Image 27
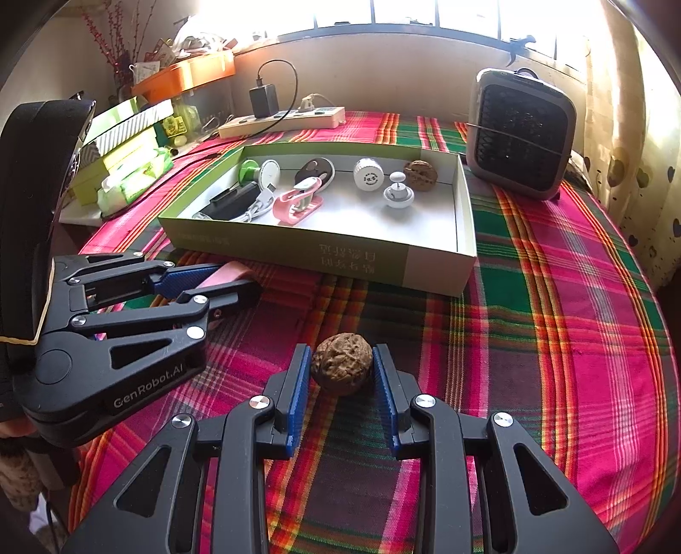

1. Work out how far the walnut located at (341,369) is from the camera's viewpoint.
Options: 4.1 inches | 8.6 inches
4.1 inches
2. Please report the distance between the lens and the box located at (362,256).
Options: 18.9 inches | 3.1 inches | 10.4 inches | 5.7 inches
5.7 inches
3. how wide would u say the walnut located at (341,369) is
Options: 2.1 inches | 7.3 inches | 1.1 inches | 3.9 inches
1.1 inches
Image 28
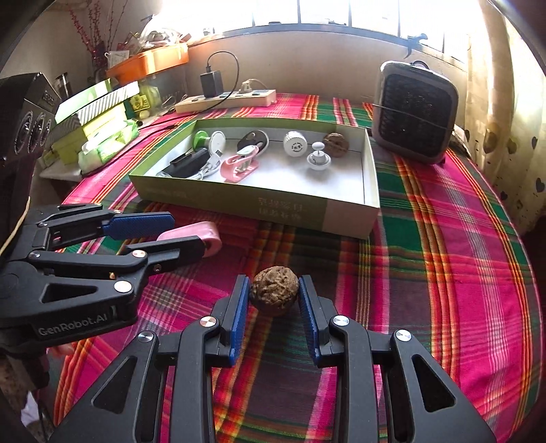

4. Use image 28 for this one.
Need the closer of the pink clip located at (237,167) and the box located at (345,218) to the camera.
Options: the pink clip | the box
the box
